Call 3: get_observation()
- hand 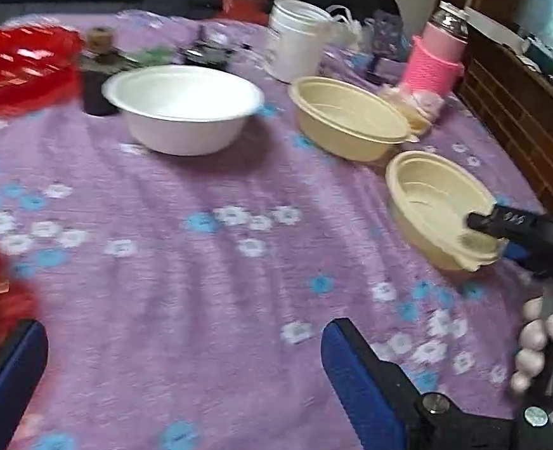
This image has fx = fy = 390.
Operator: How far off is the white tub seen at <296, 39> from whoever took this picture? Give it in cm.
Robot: ~48.9 cm
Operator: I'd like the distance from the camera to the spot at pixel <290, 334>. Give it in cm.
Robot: ~26.6 cm
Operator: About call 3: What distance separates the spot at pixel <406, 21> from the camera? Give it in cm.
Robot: ~170.2 cm
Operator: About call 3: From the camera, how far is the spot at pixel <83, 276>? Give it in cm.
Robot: ~24.8 cm
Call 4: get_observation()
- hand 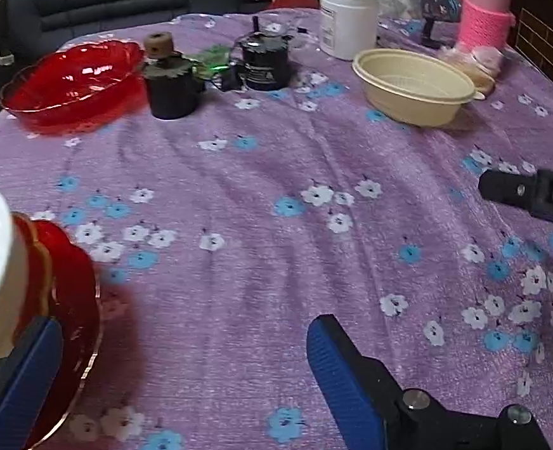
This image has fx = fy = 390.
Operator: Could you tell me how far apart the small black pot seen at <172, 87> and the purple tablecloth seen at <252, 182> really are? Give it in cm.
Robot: ~14.9 cm
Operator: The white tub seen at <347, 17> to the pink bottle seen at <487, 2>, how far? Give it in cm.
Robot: ~21.7 cm
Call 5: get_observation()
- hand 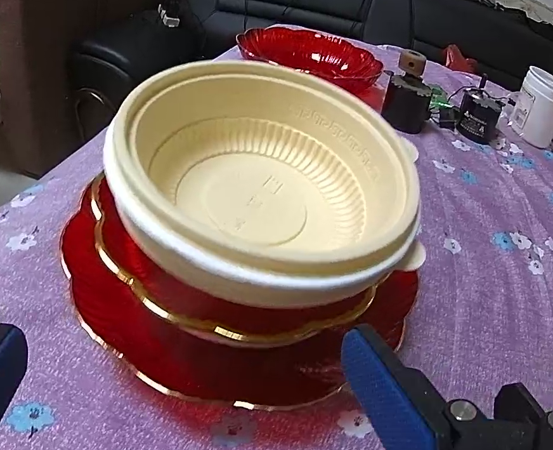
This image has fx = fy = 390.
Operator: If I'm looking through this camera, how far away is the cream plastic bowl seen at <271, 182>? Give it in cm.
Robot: ~21.9 cm
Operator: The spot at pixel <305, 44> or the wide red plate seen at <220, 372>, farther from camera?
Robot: The spot at pixel <305, 44>
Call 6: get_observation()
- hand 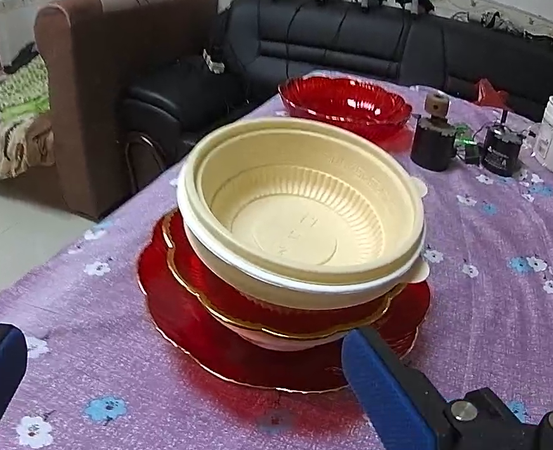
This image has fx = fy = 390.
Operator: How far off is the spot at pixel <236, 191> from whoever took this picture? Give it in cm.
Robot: ~26.6 cm
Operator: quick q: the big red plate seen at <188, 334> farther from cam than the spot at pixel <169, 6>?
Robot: No
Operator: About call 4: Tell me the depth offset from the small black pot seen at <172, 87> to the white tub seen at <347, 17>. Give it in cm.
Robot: ~8.0 cm
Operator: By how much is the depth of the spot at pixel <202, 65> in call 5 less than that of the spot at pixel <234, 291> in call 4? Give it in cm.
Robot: 6.3 cm
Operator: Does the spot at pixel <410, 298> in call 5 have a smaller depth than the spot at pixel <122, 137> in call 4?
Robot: Yes
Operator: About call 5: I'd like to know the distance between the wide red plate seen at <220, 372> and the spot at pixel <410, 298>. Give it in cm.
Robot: ~10.8 cm
